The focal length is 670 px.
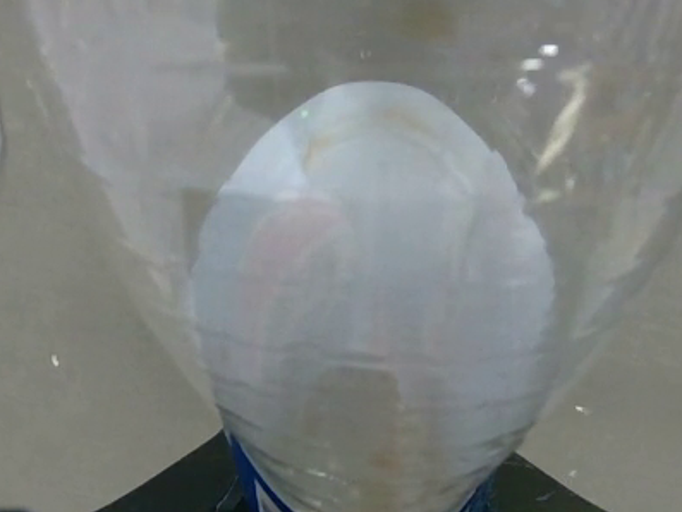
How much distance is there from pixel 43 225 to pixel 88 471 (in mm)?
93

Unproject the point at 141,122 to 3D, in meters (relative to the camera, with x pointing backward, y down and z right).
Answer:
(-0.230, -0.044, -0.067)

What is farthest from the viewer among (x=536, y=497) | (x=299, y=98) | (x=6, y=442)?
(x=6, y=442)

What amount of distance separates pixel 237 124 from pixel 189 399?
96 millimetres

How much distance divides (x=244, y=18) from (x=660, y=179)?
134mm

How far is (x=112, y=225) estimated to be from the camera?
233mm

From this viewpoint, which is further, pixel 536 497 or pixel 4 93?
pixel 4 93

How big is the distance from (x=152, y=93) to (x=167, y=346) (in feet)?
0.280

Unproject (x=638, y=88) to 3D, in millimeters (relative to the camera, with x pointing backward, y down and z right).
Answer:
(-189, -46, 83)

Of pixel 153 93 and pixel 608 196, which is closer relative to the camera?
pixel 608 196

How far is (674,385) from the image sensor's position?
0.191 m

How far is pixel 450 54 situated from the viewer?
0.659ft

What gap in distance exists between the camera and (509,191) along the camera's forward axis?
20.2 cm

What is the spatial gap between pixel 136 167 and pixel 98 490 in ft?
0.403

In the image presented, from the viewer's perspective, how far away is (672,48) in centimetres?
18.3

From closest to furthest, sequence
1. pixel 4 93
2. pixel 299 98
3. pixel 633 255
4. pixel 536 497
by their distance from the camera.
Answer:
pixel 536 497 → pixel 633 255 → pixel 299 98 → pixel 4 93

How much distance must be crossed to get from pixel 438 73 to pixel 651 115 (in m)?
0.062

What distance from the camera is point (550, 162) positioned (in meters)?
0.199

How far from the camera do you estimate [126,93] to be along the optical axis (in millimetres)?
231

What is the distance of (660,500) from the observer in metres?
0.196

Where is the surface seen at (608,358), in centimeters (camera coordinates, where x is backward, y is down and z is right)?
(-19.5, 3.0, 7.9)

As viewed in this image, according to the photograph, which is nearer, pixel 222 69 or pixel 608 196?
pixel 608 196

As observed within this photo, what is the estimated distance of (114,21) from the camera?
229 millimetres
